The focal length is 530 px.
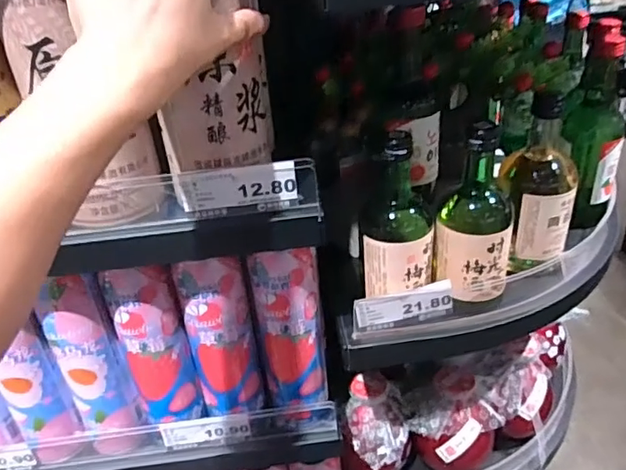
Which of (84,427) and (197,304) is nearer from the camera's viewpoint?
(197,304)

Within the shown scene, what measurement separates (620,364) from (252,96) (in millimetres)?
1924

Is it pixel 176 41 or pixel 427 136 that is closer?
pixel 176 41

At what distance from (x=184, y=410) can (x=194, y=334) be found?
105 millimetres

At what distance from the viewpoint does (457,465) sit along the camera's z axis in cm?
67.8

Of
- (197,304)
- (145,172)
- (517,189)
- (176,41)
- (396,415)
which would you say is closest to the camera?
(176,41)

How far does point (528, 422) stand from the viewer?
0.719 metres

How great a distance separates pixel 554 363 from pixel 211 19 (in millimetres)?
712

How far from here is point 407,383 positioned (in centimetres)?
70.4

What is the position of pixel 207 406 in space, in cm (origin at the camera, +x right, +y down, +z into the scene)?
(-11.3, 18.4, 57.0)

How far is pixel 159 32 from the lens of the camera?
281 millimetres

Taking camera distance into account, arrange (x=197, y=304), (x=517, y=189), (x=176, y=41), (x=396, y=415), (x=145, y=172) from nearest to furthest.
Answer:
(x=176, y=41) < (x=145, y=172) < (x=197, y=304) < (x=517, y=189) < (x=396, y=415)

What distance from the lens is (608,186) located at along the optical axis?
61.4 centimetres

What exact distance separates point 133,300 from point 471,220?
315 mm

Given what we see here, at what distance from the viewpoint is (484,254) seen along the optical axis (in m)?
0.487

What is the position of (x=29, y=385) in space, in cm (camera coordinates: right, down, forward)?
(-27.5, 14.6, 51.5)

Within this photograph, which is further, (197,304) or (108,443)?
(108,443)

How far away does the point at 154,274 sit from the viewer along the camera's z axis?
475 millimetres

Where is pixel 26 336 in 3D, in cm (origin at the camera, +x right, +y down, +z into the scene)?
(-26.7, 9.5, 49.5)

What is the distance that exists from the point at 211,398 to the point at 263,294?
0.486ft

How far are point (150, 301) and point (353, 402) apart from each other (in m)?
0.305

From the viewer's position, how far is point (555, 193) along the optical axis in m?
0.527

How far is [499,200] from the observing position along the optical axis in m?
0.491
